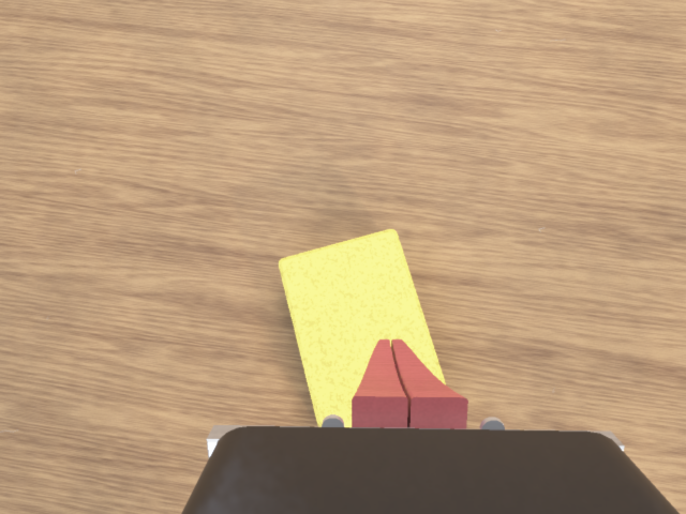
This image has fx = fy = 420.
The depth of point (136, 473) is 22.0 cm.
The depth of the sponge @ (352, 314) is 20.8 cm.
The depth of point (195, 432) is 22.4 cm.
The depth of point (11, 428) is 22.6 cm.
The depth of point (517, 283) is 24.0 cm.
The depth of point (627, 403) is 22.4 cm.
